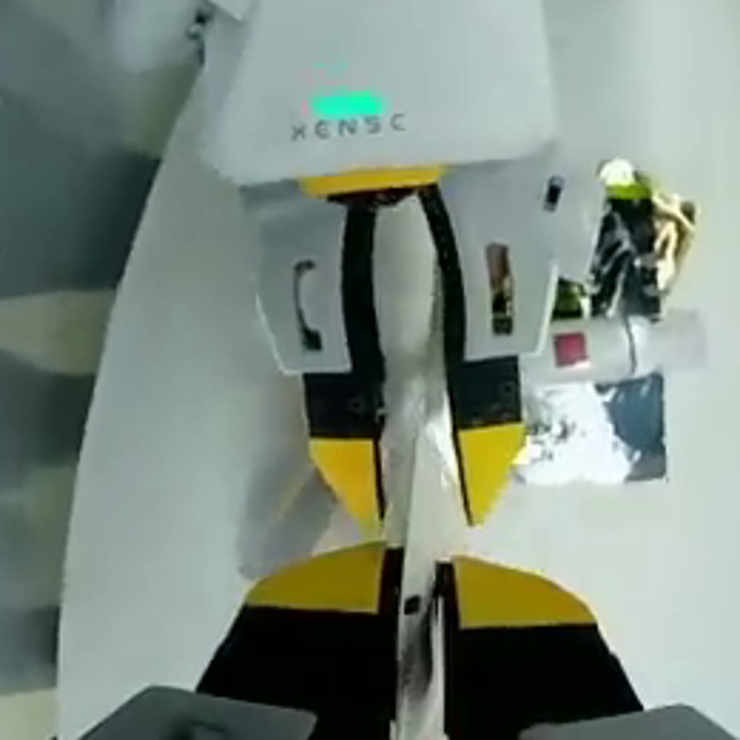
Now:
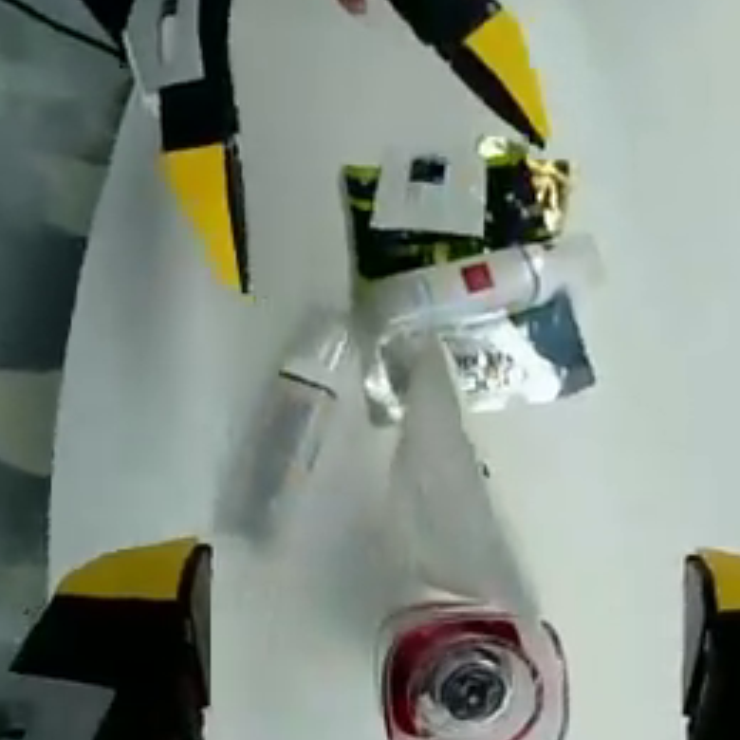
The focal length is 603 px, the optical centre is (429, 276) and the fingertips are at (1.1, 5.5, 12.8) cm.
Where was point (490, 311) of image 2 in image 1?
[577, 381]
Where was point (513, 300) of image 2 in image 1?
[604, 374]
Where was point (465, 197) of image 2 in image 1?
[575, 231]
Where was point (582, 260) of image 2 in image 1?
[684, 338]
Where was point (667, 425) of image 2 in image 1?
[726, 527]
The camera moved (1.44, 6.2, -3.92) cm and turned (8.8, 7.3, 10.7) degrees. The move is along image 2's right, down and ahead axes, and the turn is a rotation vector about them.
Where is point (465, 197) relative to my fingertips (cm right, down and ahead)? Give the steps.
Match in image 1: (575, 231)
Lens distortion: small
Without the rotation = (575, 231) rotated by (-8.8, -7.3, -10.7) degrees = (494, 305)
Disparity in y = 305 - 197 = 108 px
Pixels from centre = 305 - 276 = 29 px
Depth = (focal length * move down - pixels from centre * move ahead) / disparity = (603 * 6.2 - 29 * (-3.92)) / 108 = (3738.6 - (-113.68)) / 108 = 3852.28 / 108 = 35.7 cm
Right of the camera = (x - centre x) * depth / focal length = (465 - 429) * 35.7 / 603 = 2.1 cm
Down from the camera = (y - centre y) * depth / focal length = (197 - 276) * 35.7 / 603 = -4.7 cm
From the fingertips = (right, down, depth) - fingertips = (2.1, -4.7, 35.7) - (1.1, 5.5, 12.8) = (1.0, -10.2, 22.9) cm
If I closed now, would that point be between the fingertips? no
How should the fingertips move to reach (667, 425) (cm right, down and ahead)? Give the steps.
Match in image 1: (726, 527)
Lens distortion: too large to triangulate
Estimated depth ~ 30.9 cm
Right of the camera ~ 13.2 cm
Down from the camera ~ 8.3 cm
From the fingertips = (right, down, depth) - fingertips = (13.2, 8.3, 30.9) - (1.1, 5.5, 12.8) = (12.1, 2.8, 18.1) cm
If I closed now, would that point be between the fingertips? no
